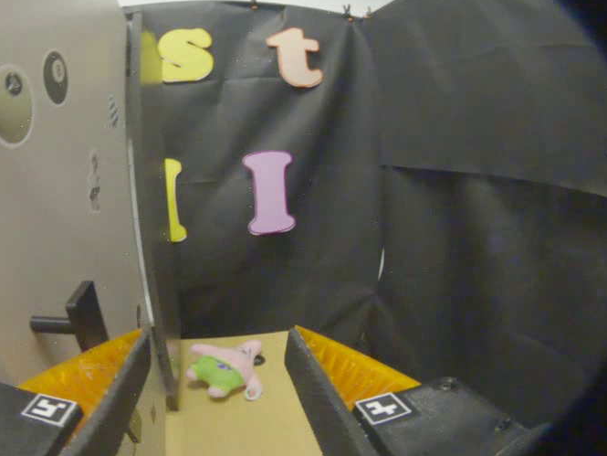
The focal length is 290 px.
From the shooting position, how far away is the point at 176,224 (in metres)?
0.892

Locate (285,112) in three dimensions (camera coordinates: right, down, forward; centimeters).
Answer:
(-3.8, -41.8, 87.7)

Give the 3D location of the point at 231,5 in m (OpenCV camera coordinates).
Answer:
(-0.159, -0.879, 0.707)

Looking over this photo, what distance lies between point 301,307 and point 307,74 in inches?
37.55

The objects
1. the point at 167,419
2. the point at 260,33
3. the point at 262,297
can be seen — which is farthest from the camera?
the point at 262,297

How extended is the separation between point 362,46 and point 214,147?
689 mm

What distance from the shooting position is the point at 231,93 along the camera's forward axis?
31.93 inches

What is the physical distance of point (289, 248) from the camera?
1.018 metres

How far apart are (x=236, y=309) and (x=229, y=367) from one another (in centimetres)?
37.9

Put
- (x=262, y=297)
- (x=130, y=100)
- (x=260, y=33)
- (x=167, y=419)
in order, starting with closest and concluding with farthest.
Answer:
(x=130, y=100) < (x=167, y=419) < (x=260, y=33) < (x=262, y=297)

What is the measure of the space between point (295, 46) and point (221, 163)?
1.743 ft

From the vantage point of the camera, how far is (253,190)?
3.028 ft

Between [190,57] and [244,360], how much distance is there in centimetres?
104.8

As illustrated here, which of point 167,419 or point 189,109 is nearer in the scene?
point 167,419

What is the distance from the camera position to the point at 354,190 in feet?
3.297

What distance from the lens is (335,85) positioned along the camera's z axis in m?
0.873

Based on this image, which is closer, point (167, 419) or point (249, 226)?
point (167, 419)

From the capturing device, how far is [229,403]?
0.639 metres

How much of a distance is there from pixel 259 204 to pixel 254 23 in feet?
2.375

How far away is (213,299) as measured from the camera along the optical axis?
1.001m

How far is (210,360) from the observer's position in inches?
27.04

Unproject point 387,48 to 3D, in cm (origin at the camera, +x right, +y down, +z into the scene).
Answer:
(33.7, -64.3, 76.2)
